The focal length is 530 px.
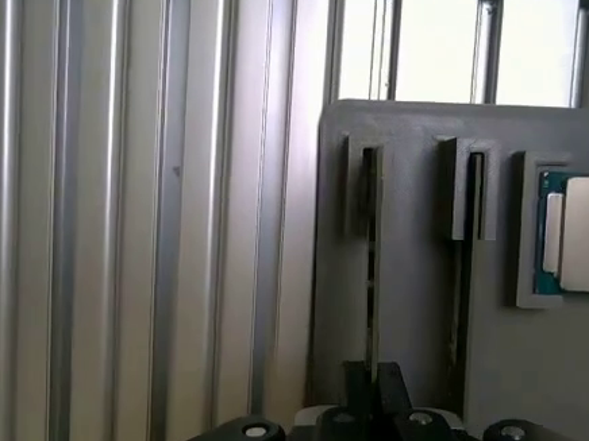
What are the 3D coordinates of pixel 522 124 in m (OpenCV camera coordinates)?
(0.086, -0.036, 0.196)

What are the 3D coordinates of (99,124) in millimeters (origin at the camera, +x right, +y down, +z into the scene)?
(-75, -37, 208)

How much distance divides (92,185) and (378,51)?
0.122 meters

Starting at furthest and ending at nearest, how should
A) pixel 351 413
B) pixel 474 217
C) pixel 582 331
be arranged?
pixel 582 331 > pixel 474 217 > pixel 351 413

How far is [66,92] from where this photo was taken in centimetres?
21.0

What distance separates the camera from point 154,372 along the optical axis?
214 mm

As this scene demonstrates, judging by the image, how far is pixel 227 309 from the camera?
210 mm

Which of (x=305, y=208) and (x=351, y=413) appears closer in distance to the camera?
(x=351, y=413)

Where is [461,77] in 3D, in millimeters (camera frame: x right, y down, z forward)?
(65, -55, 203)

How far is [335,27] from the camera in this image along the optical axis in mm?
204

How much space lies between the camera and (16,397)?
0.214 m

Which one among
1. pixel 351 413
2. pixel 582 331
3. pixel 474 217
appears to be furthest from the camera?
pixel 582 331

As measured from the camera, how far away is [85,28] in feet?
0.677

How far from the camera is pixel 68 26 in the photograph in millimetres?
209

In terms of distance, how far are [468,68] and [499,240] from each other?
0.068 metres

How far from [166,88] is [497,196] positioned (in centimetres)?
13.3

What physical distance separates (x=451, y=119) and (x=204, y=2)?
104 millimetres

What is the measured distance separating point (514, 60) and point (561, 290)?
90mm

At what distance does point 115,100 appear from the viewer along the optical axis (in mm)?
208

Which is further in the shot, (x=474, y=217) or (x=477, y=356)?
(x=477, y=356)

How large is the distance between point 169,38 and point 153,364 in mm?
128

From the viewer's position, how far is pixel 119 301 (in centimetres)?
21.2

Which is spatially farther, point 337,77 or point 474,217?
point 337,77
